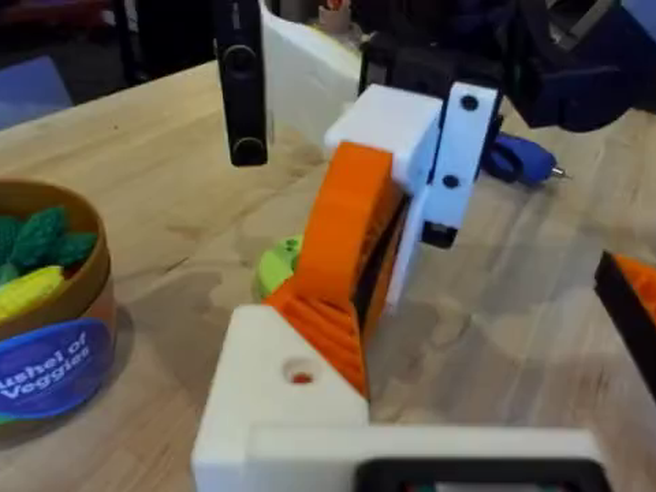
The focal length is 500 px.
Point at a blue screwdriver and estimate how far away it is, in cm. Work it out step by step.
Position in the image: (521, 156)
Edges: (518, 181), (532, 141)
Apparent size = √((532 − 518)² + (181 − 141)²) = 42 px
Physical size ≈ 4.8 cm
Distance = focal length × physical size ÷ apparent size = 500 × 4.8 ÷ 42 = 57.1 cm
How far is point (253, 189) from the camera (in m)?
0.522
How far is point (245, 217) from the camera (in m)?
0.481
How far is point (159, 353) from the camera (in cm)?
34.5
